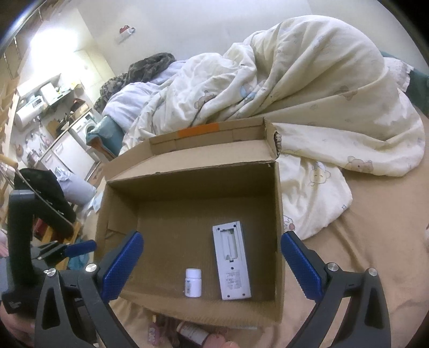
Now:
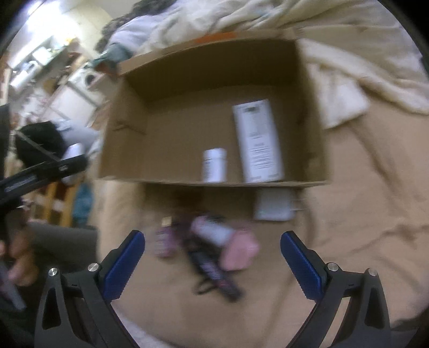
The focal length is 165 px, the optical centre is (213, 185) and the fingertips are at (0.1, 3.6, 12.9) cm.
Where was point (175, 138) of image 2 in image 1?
[160, 249]
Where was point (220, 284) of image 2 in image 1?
out of view
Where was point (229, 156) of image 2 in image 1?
[207, 275]
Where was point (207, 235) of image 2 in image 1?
[187, 336]
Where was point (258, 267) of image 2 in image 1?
out of view
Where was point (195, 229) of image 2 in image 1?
[177, 331]
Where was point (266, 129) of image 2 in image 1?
[238, 253]
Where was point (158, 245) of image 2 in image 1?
[148, 335]
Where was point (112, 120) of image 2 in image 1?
[102, 228]
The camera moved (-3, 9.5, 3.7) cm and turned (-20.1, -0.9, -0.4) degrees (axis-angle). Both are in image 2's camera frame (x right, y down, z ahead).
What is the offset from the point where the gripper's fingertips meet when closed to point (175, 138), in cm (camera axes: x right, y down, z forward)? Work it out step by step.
Match in image 1: (160, 249)
Lens distortion: too large to triangulate
Depth by eye ≈ 27.8 cm
Right of the camera ≈ -6.7 cm
Down from the camera ≈ -8.4 cm
Offset = (right, down, depth) - fingertips = (-6.7, -8.4, 27.8) - (0.1, 3.6, 12.9) = (-6.8, -12.0, 14.9) cm
If I closed now, would that point be between the fingertips? no
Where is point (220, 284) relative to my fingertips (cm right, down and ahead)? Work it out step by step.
Match in image 1: out of view, so can't triangulate
Depth by eye ≈ 17.2 cm
Right of the camera ≈ 0.8 cm
Down from the camera ≈ 11.9 cm
Offset = (right, down, depth) - fingertips = (0.8, 11.9, 17.2) - (0.1, 3.6, 12.9) = (0.7, 8.3, 4.3) cm
If I closed now, would that point be between the fingertips? no
